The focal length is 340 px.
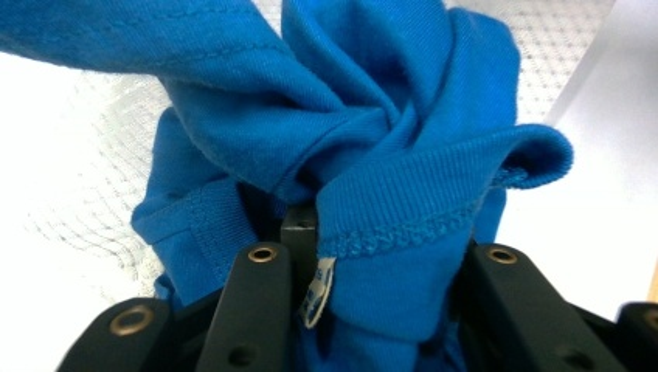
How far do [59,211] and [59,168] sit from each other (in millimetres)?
24

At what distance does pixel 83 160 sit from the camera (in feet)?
0.580

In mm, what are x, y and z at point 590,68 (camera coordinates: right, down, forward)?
(155, -70, 198)

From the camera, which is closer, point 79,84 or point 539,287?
point 539,287

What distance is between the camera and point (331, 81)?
3.43 inches

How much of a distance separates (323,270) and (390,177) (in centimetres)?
2.6

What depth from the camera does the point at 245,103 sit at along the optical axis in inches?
3.32

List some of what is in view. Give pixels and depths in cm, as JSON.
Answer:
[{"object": "small white label", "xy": [318, 290], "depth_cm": 7.7}, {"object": "blue cloth", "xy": [363, 155], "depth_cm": 8.2}]

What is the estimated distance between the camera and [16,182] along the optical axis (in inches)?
6.85

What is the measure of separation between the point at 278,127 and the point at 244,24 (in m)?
0.025

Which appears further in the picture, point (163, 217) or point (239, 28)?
point (163, 217)

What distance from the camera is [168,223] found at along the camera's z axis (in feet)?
0.337

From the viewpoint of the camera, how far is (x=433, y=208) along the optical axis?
0.071 meters

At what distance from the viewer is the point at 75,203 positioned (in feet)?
0.562

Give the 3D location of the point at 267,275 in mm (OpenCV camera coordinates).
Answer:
(-12, 18, 68)

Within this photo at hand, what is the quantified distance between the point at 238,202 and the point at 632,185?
20.4 centimetres

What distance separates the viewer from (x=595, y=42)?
20.3cm
